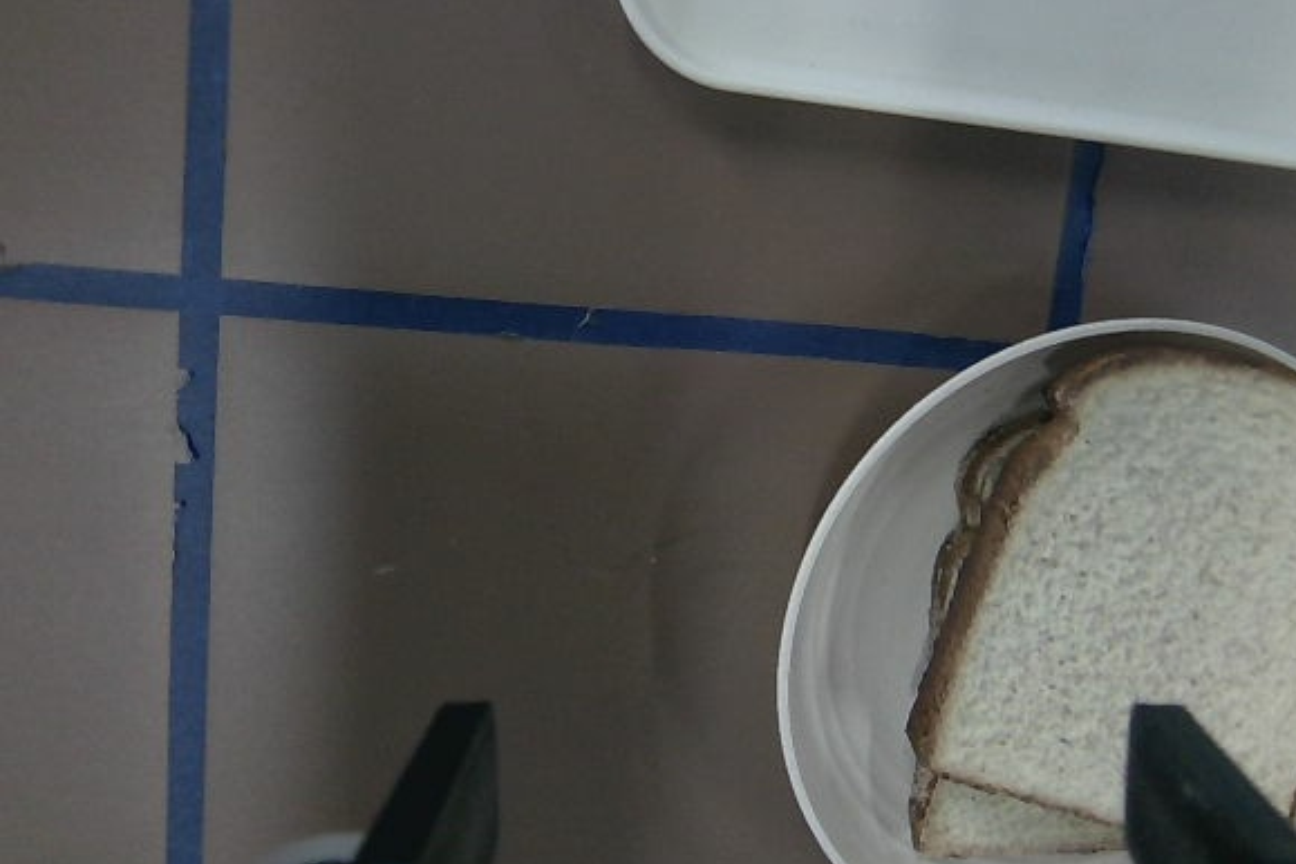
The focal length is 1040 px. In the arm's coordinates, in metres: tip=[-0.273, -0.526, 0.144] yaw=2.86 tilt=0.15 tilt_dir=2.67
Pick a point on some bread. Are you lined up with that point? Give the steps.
Bread: pixel (1176, 553)
Spot straight below the gripper: (695, 489)
Offset right in the image ≈ 0.126 m
Offset up in the image ≈ -0.016 m
Image right, in the arm's axes = (cos(yaw), sin(yaw)) = (cos(2.86), sin(2.86)) = (-0.961, 0.278)
Image up, in the arm's axes = (-sin(yaw), cos(yaw)) = (-0.278, -0.961)
Move = offset right × image right + offset up × image up = 0.126 × (-0.961, 0.278) + (-0.016) × (-0.278, -0.961) = (-0.117, 0.050) m
Target = tip + move = (-0.273, -0.526) + (-0.117, 0.050) = (-0.390, -0.476) m
Distance to move = √((-0.117)² + 0.050²) = 0.127 m
Lined up (within 0.02 m)? 0.127 ≥ 0.02, so no
